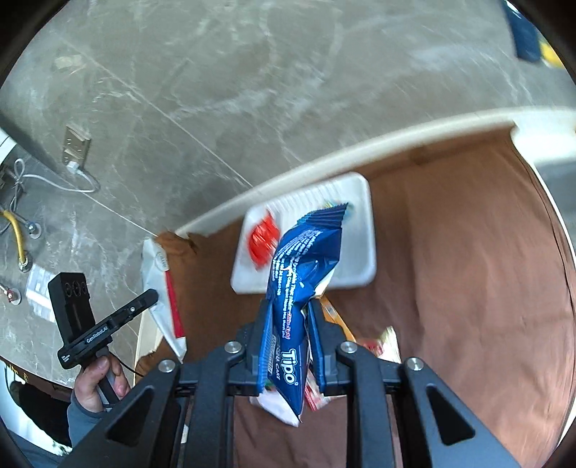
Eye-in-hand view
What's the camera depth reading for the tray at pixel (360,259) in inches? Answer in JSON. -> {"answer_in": 12.8}
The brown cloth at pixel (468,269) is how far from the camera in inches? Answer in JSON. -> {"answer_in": 8.7}
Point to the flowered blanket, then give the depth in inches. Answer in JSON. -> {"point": null, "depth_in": null}
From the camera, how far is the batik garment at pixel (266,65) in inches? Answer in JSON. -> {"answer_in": null}
